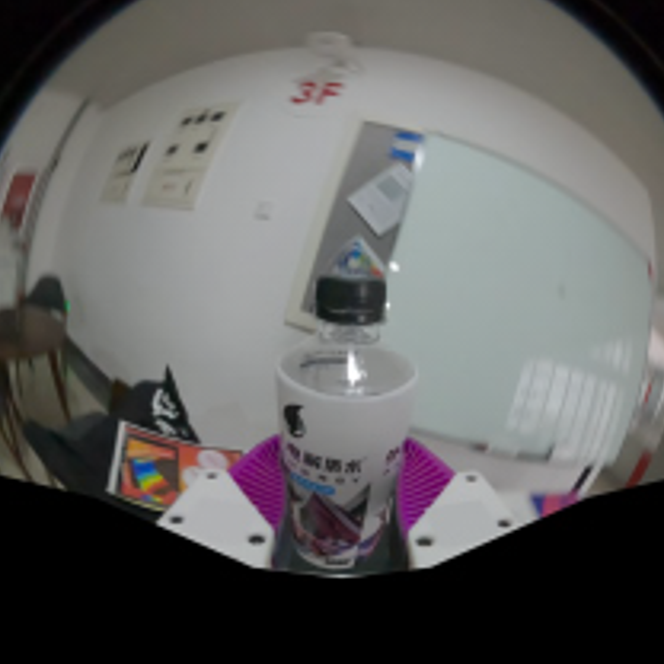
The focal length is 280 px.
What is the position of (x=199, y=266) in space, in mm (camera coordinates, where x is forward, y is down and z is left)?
(1275, -326, 673)

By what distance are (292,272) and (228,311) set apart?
1.199 feet

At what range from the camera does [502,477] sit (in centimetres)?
92.8

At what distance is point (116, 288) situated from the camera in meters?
1.433

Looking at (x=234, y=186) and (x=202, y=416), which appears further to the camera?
(x=202, y=416)

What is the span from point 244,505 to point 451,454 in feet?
4.149

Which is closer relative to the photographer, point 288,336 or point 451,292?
point 451,292

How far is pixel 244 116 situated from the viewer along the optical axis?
3.761 ft

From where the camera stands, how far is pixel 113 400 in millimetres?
861

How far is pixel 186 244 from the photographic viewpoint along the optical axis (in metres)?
1.278

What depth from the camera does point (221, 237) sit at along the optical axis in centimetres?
123.5

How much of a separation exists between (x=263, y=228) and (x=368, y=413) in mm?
1252

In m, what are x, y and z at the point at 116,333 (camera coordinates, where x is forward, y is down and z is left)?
(1.470, 0.023, 1.472)

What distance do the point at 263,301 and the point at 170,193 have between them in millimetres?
922

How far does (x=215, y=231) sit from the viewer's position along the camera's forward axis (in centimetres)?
123.8

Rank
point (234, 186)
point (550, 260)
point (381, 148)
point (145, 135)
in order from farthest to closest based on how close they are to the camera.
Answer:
point (145, 135) > point (234, 186) > point (381, 148) > point (550, 260)

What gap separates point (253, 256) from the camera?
1.214 m

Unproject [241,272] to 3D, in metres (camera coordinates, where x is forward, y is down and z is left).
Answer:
(1.233, -0.272, 0.425)

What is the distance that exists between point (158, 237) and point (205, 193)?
400 mm

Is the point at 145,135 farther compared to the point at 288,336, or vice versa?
the point at 145,135

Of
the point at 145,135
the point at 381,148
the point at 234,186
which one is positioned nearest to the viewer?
the point at 381,148

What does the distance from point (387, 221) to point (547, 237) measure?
64.1 cm

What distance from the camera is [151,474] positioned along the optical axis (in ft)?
1.200
